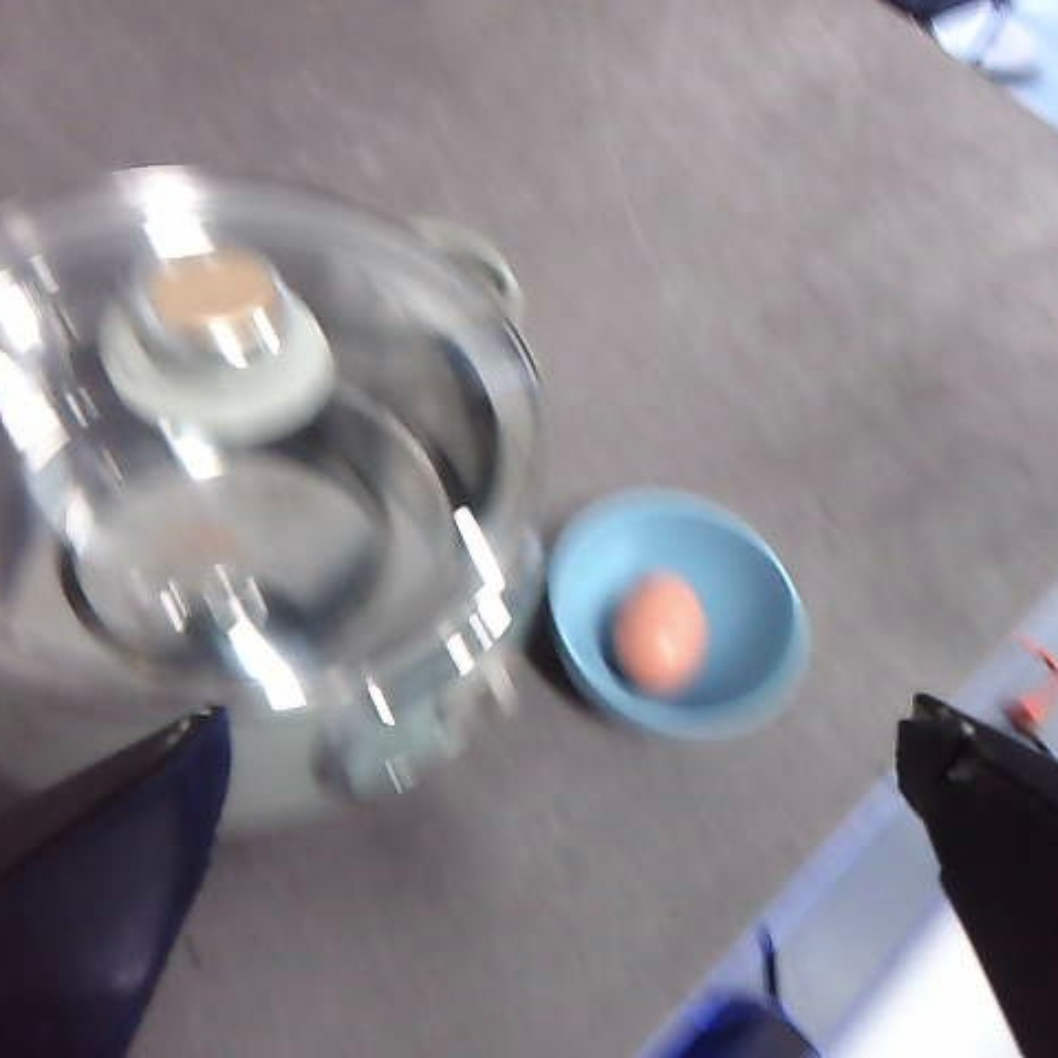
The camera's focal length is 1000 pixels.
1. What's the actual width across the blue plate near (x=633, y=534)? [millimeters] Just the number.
116
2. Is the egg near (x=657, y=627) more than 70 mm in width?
no
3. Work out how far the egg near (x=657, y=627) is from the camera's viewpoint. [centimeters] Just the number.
46.0
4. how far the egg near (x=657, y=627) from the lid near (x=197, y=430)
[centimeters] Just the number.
22.1
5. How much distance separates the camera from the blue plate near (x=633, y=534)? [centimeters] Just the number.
48.3
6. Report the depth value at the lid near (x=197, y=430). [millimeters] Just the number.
337
